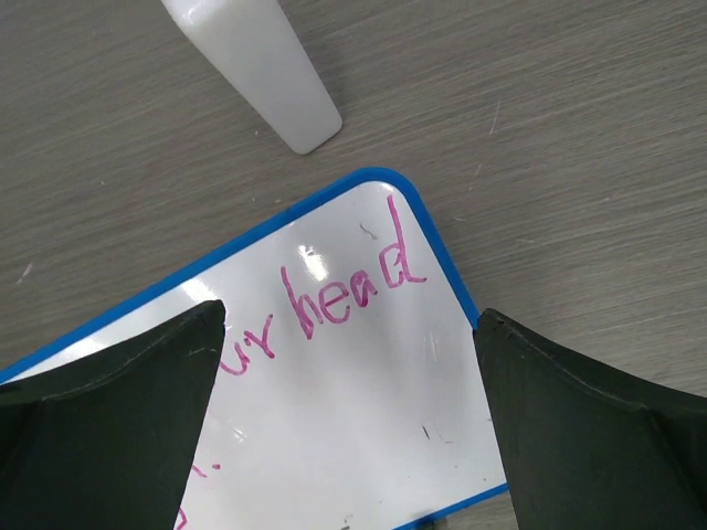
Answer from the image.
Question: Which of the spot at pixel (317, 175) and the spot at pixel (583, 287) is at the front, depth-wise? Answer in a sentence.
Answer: The spot at pixel (583, 287) is the nearer one.

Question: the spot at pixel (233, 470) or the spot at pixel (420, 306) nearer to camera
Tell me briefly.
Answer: The spot at pixel (420, 306), I think.

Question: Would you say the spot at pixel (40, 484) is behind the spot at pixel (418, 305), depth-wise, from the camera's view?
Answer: no

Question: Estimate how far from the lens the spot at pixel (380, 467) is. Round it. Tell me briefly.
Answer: 10 in from the camera.

